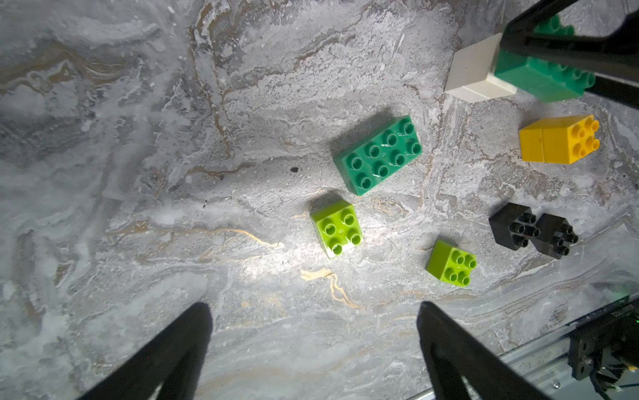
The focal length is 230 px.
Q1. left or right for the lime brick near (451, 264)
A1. right

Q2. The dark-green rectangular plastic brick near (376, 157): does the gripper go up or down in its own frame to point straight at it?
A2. up

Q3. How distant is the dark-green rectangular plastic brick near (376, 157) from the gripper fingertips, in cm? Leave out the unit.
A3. 11

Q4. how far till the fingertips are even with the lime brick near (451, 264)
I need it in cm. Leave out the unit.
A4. 9

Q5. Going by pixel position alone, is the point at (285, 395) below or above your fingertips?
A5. below

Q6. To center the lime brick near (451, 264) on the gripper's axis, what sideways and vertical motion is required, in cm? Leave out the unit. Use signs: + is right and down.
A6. (12, 6)

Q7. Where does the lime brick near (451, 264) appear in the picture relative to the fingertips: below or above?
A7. above

